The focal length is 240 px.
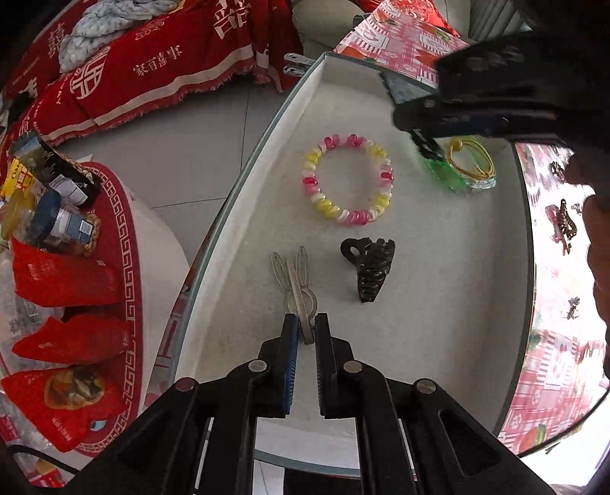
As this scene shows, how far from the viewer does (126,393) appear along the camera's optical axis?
269 millimetres

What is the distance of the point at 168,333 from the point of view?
10.9cm

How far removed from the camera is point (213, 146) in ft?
2.472

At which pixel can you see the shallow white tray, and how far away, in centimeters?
(244, 213), 12.9 centimeters

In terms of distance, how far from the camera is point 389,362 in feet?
0.415

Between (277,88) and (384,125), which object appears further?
(277,88)

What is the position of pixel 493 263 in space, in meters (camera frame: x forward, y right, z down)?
(0.146, 0.149, 0.003)

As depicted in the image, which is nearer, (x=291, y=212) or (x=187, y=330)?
(x=187, y=330)

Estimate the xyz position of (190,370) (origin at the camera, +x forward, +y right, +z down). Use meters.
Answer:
(0.109, -0.065, 0.061)

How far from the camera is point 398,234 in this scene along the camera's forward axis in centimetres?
14.4

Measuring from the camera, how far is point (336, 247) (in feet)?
0.456

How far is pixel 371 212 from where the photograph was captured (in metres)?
0.138

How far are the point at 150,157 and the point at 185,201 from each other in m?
0.315

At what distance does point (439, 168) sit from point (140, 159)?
3.429 feet

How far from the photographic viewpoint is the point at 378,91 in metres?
0.171

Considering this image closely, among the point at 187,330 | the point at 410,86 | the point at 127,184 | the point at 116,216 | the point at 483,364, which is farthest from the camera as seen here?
the point at 127,184

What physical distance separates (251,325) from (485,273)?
0.563 feet

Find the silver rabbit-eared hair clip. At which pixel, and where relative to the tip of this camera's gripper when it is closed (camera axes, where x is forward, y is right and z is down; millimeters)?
[295, 281], offset (2, -7, -23)

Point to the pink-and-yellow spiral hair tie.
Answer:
(349, 178)

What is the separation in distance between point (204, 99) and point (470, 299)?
45.04 inches
